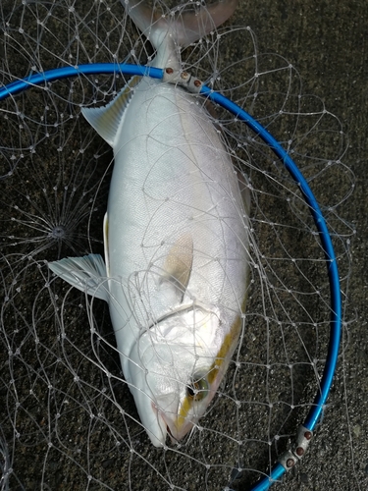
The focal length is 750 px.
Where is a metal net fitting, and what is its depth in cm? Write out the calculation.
Location: (296, 449)
Edge pixels: (285, 468), (308, 429)
Size in the image = √((308 - 285)² + (468 - 429)²) = 45 px
Physical size ≈ 5.1 cm
Distance = focal length · physical size / size in the image = 750 · 5.1 / 45 = 85.0 cm
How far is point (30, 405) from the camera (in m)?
0.859
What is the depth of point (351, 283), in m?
0.949
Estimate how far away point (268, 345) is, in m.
0.889
